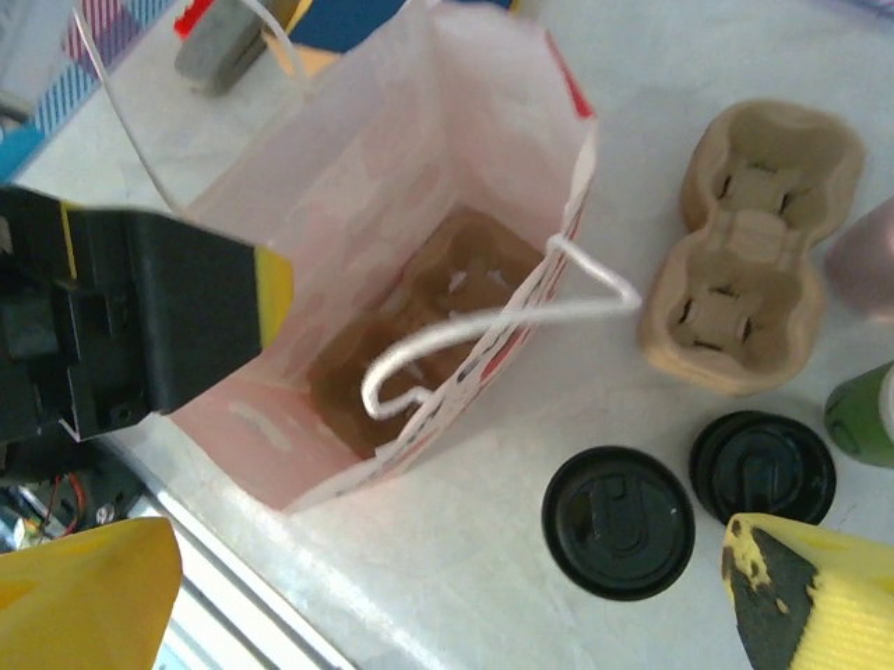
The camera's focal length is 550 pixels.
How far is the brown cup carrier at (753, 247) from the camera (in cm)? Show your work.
Actual size ~ 21.8 cm
Edges: (709, 387), (798, 106)
Size in pixels = sqrt((798 - 709)**2 + (387 - 106)**2) = 295 px
Depth = focal length * actual size / size in pixels = 550 * 21.8 / 295 = 40.6 cm
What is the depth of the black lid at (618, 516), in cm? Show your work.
Actual size ~ 8.6 cm
Edges: (618, 447), (618, 599)
Size in pixels = 599 - 447 = 152 px
Depth = focal length * actual size / size in pixels = 550 * 8.6 / 152 = 31.1 cm
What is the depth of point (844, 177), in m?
0.38
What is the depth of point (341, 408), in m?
0.45
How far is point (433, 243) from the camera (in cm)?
45.7
